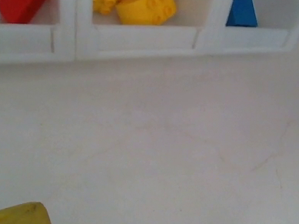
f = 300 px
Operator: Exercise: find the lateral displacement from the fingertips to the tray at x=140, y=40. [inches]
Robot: left 1.9
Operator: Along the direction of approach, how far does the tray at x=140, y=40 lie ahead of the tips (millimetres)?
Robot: 180
